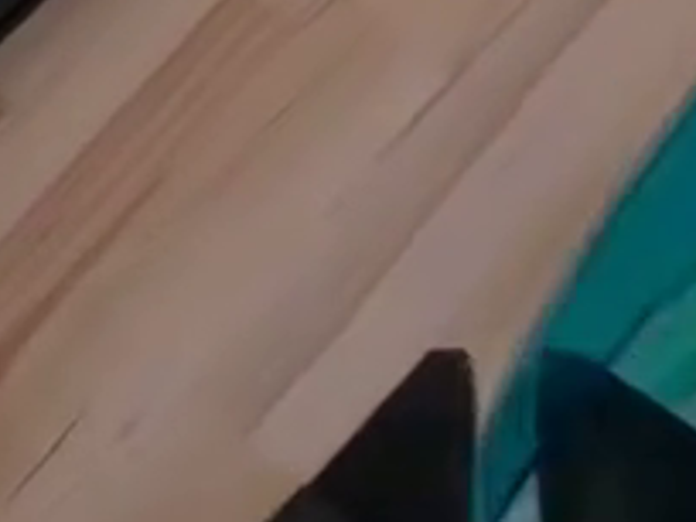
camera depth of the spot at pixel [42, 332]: 32.1 centimetres.
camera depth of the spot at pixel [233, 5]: 34.4 centimetres.
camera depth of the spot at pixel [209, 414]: 32.0 centimetres.
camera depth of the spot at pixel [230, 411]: 32.1 centimetres.
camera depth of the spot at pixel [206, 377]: 32.2 centimetres.
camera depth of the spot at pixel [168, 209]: 33.0 centimetres.
